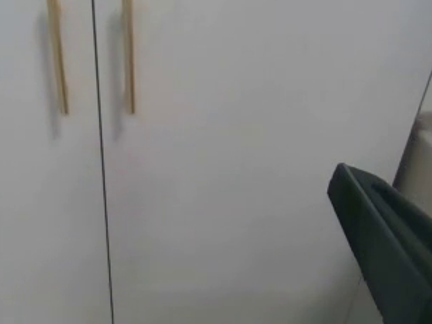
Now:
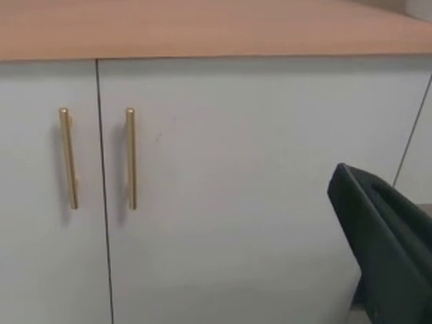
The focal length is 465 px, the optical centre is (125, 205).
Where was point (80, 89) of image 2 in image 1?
out of view
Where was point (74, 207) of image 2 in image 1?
[64, 114]
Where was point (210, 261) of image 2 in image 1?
[217, 185]
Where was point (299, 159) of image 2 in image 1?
[320, 54]
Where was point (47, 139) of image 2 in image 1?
[33, 29]
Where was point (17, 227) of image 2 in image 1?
[1, 143]
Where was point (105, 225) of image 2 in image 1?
[100, 141]
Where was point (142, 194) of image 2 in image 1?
[141, 100]
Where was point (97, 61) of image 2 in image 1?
out of view
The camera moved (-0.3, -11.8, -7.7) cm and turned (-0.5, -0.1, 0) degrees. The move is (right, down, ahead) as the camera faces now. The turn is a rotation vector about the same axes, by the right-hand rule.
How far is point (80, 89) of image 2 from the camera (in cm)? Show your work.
Match in image 1: out of view, so can't triangulate
Estimated depth ≈ 55.3 cm
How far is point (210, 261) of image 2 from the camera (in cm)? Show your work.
Match in image 1: (217, 185)
Lens distortion: small
Corrected for the turn = (217, 185) rotated by (0.5, 0.1, 0) degrees = (218, 181)
Disparity in y = 181 − 261 = -80 px
Pixels from centre = 181 − 205 = -24 px
Depth = (focal length × move down − pixels from centre × move ahead) ÷ disparity = (465 × (-11.8) − (-24) × (-7.7)) ÷ (-80) = (-5487 − 184.8) ÷ (-80) = -5671.8 ÷ (-80) = 70.9 cm
